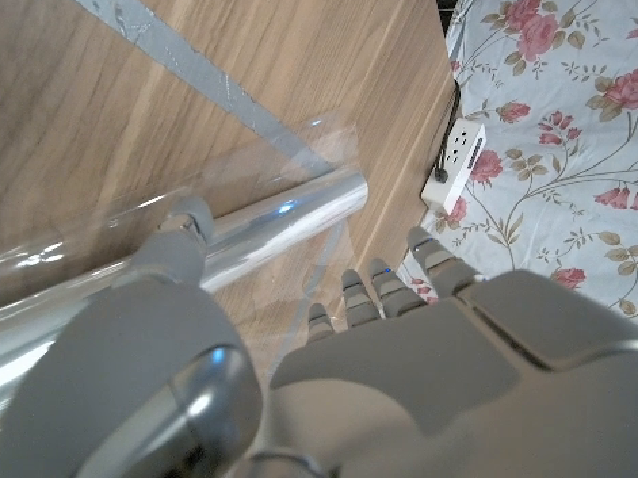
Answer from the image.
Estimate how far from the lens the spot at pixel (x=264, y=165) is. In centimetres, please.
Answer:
25.1 cm
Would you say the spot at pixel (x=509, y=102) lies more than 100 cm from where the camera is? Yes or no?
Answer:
No
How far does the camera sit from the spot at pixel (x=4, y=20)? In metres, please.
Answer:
0.124 m
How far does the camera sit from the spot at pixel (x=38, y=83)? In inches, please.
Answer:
5.4 in
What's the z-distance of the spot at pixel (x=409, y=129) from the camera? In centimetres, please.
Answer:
41.5 cm
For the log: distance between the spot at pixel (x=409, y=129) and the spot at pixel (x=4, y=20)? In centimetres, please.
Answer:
38.9 cm
